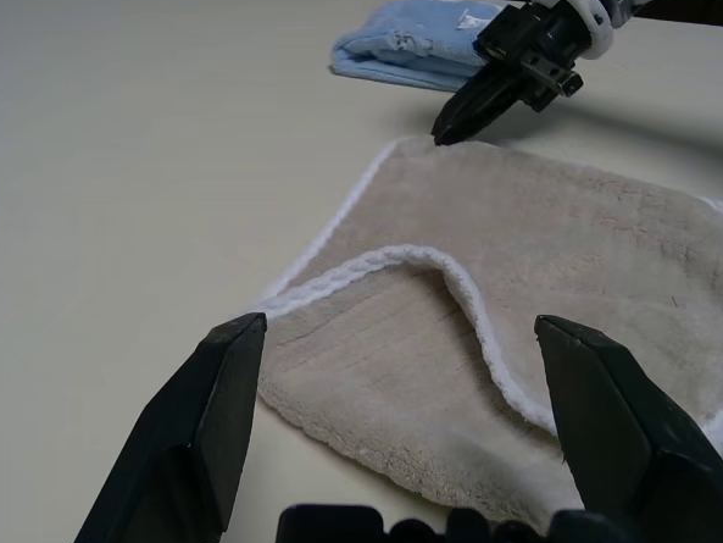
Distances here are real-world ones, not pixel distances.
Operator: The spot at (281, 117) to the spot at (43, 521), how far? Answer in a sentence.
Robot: The straight-line distance between the spot at (281, 117) and the spot at (43, 521) is 32.9 cm.
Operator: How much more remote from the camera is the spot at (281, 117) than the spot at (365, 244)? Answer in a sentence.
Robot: The front-to-back separation from the spot at (365, 244) back to the spot at (281, 117) is 13.1 cm.
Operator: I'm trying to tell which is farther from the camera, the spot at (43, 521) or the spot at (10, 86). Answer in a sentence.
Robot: Of the two, the spot at (43, 521) and the spot at (10, 86), the farther is the spot at (10, 86).
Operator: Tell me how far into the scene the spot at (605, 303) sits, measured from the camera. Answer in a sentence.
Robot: Relative to the camera, the spot at (605, 303) sits at a depth of 25.2 cm.
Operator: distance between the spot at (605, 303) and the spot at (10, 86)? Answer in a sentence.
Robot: The spot at (10, 86) lies at a distance from the spot at (605, 303) of about 54.6 cm.
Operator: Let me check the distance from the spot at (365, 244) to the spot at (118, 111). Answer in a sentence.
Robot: As the crow flies, the spot at (365, 244) to the spot at (118, 111) is 28.5 cm.
